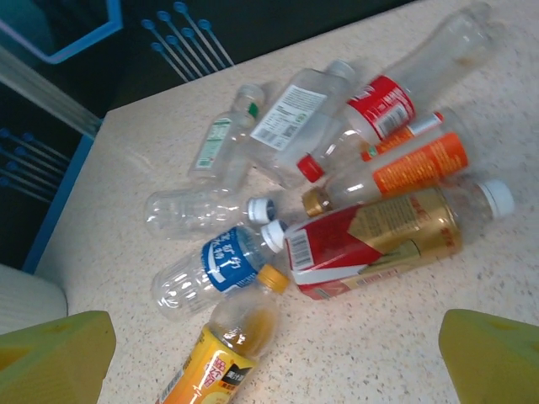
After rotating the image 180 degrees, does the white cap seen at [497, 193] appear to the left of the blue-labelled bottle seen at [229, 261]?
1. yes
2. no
1.
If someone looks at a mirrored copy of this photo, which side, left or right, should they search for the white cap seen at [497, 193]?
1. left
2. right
1.
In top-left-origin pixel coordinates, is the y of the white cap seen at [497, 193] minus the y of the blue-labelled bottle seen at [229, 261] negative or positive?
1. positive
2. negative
2.
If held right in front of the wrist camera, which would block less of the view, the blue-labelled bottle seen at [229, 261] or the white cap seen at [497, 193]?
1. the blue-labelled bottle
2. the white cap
2.
